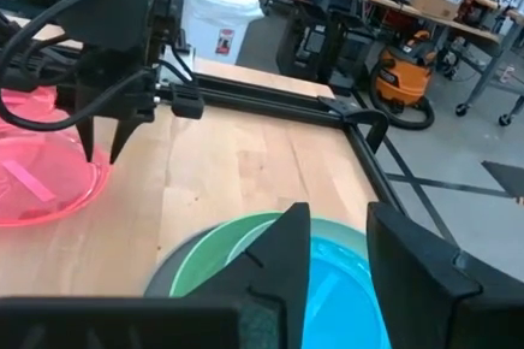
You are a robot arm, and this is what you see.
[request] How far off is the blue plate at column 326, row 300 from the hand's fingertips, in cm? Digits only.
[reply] 28.1
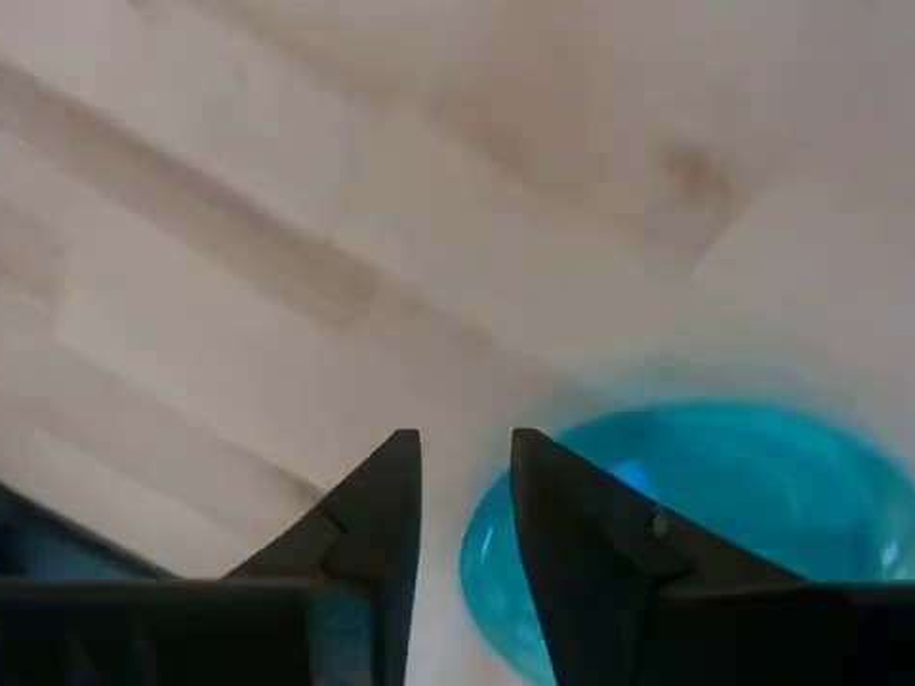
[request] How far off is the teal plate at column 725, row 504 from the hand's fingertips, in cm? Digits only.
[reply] 15.0
